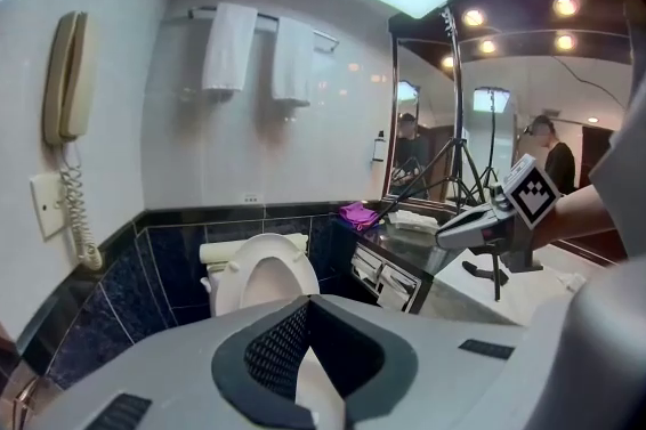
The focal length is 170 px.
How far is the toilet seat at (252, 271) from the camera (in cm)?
56.0
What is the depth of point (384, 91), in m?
0.81
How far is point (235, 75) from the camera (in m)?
0.44
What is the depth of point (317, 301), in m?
0.10
